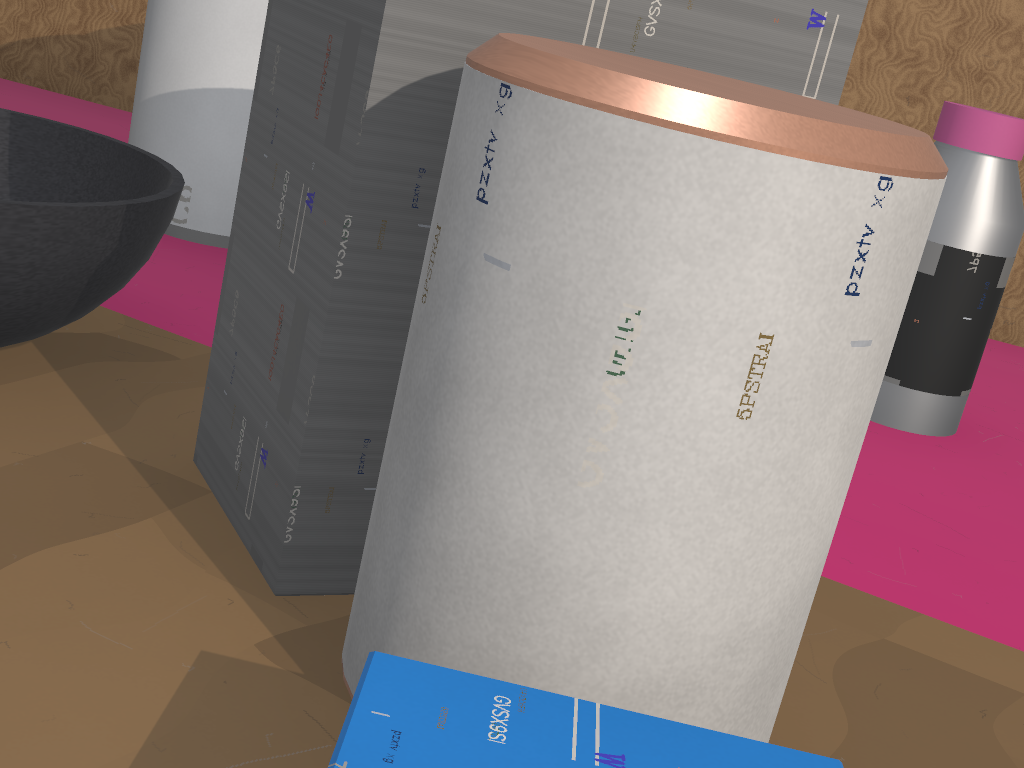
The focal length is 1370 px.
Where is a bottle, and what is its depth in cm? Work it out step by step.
Position in the image: (957, 273)
Endpoints: (922, 434), (994, 112)
Span in pixels = √((994 - 922)² + (434 - 112)²) = 330 px
Actual span ≈ 11.0 cm
Distance from the camera = focal length × actual span / span in pixels = 1370 × 11.0 / 330 = 45.7 cm
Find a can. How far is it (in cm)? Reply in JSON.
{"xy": [637, 380], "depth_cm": 18.2}
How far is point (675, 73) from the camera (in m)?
0.209
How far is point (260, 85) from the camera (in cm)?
27.9
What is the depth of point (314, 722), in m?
0.219
